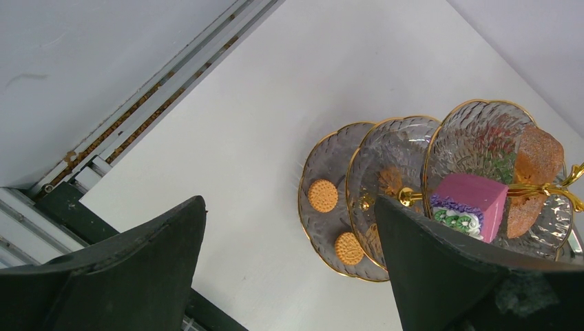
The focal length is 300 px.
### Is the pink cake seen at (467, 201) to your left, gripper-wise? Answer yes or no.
no

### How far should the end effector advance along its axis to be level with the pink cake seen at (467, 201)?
4.1 cm

